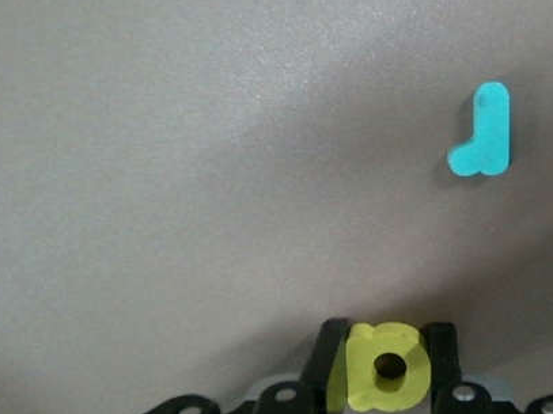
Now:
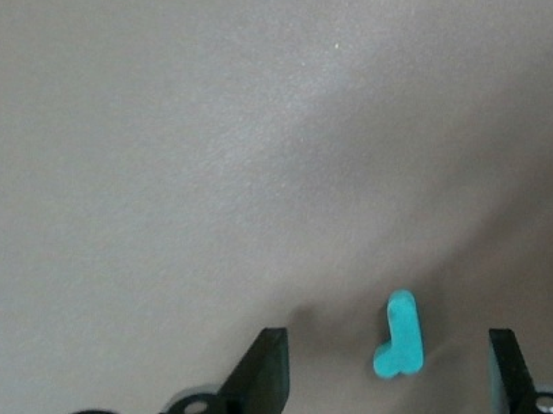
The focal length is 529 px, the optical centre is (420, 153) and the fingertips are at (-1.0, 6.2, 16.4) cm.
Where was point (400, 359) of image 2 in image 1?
[482, 157]
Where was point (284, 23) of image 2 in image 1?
out of view
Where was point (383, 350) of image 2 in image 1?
[464, 146]
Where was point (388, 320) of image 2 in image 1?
[474, 110]
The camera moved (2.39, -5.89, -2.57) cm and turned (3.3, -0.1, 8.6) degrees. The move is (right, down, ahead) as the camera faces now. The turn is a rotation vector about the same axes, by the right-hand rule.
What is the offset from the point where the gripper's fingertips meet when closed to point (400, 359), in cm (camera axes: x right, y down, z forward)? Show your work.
Match in image 1: (482, 157)
Lens distortion: small
Without the rotation = (482, 157) rotated by (-3.3, 0.1, -8.6) degrees = (485, 178)
Shift in y = 178 - 359 = -181 px
Pixels from centre = 178 - 153 = 25 px
Depth = (focal length · move down - pixels from centre · move ahead) / shift = (529 · (-5.89) - 25 · (-2.57)) / (-181) = (-3115.81 - (-64.25)) / (-181) = -3051.56 / (-181) = 16.9 cm
Right of the camera = (x - centre x) · depth / focal length = (400 - 420) · 16.9 / 529 = -0.6 cm
Down from the camera = (y - centre y) · depth / focal length = (359 - 153) · 16.9 / 529 = 6.6 cm
Offset = (right, down, depth) - fingertips = (-0.6, 6.6, 16.9) - (-1.0, 6.2, 16.4) = (0.4, 0.4, 0.5) cm
Is that point where the fingertips would close? yes
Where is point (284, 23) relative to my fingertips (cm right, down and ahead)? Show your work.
Match in image 1: out of view, so can't triangulate
Depth by eye ≈ 16.8 cm
Right of the camera = (x - centre x) · depth / focal length = (284 - 420) · 16.8 / 529 = -4.3 cm
Down from the camera = (y - centre y) · depth / focal length = (23 - 153) · 16.8 / 529 = -4.1 cm
Offset = (right, down, depth) - fingertips = (-4.3, -4.1, 16.8) - (-1.0, 6.2, 16.4) = (-3.3, -10.3, 0.4) cm
Is that point where the fingertips would close? no
